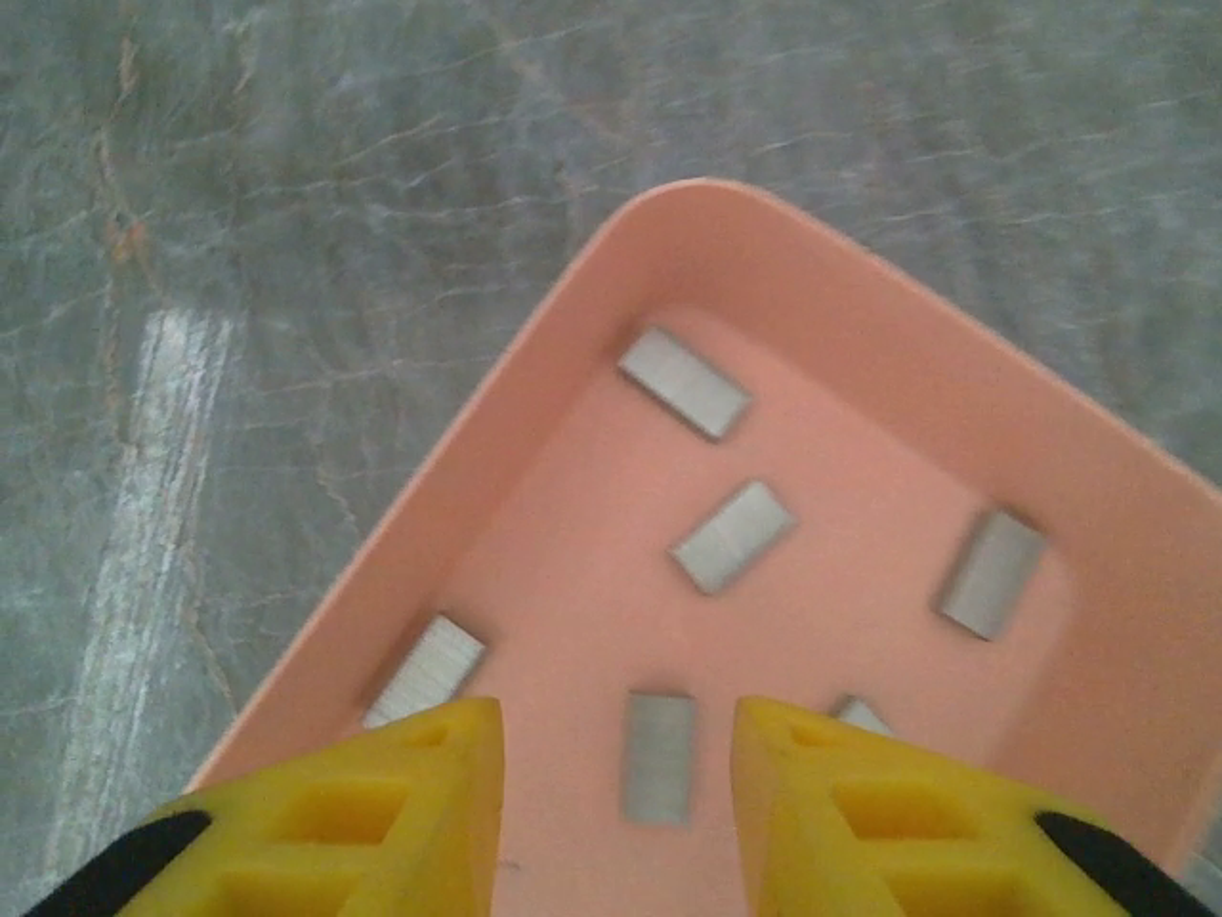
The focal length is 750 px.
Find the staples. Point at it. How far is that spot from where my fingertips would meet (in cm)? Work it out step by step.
Where the fingertips would meet: pixel (621, 733), depth ≈ 9.3 cm
Staples: pixel (730, 537), depth ≈ 15.4 cm
Forward = object depth - fingertip depth = 15.4 - 9.3 = 6.1 cm
Right of the fingertips ≈ 2.3 cm
Down from the fingertips ≈ -1.8 cm
Straight-line distance = √(forward² + right² + down²) = √(6.1² + 2.3² + (-1.8)²) = 6.8 cm
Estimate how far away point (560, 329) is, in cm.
13.1
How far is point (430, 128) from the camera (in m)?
0.173
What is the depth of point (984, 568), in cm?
15.6
